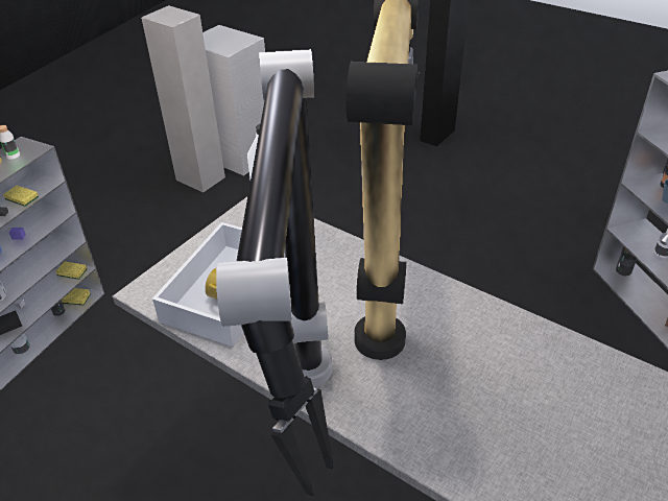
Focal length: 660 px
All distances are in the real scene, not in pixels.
Going straight from the spot at pixel (365, 281) to the spot at pixel (346, 279) covers 0.32 m.
Going straight from the spot at pixel (320, 480) to the spot at pixel (235, 484) covers 0.29 m.
Going straight from the spot at pixel (386, 304) to the spot at pixel (540, 457) covers 0.41 m.
Seen from the camera, the spot at pixel (235, 484) lies at a depth of 2.26 m.
Between the spot at pixel (386, 304) and the spot at pixel (346, 279), the one lying at greater depth is the spot at pixel (346, 279).
Seen from the camera, the spot at pixel (365, 281) lies at a depth of 1.32 m.
Checking the spot at pixel (320, 480) against the spot at pixel (540, 457), the farther from the camera turns out to be the spot at pixel (320, 480).
The camera is separated from the spot at pixel (296, 235) by 1.20 m.
